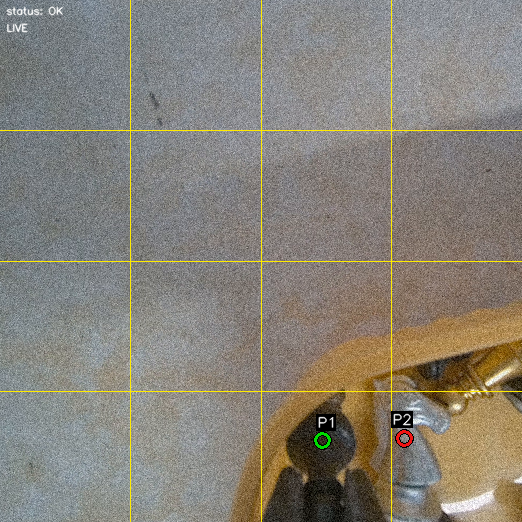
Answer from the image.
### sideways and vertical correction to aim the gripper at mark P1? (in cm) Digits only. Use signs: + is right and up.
0.3, 0.5

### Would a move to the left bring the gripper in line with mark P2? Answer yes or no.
no

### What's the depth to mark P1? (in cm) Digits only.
9.8

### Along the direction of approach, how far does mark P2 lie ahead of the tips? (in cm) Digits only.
3.4

